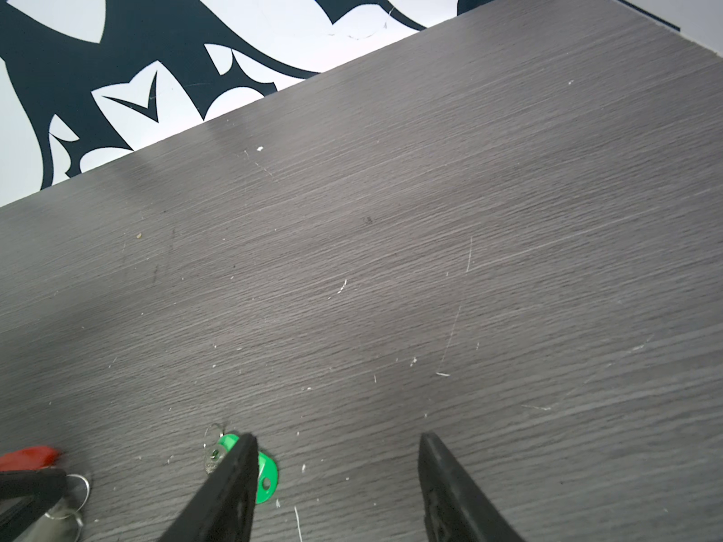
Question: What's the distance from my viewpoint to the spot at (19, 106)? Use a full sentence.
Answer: The spot at (19, 106) appears at a camera distance of 37.7 centimeters.

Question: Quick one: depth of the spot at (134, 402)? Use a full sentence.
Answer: The distance between the lens and the spot at (134, 402) is 21.5 centimeters.

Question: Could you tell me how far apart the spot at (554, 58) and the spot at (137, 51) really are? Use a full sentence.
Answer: The distance of the spot at (554, 58) from the spot at (137, 51) is about 48.1 centimeters.

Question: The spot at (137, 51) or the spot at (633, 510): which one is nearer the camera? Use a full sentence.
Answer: Between the spot at (137, 51) and the spot at (633, 510), the lens is nearest to the spot at (633, 510).

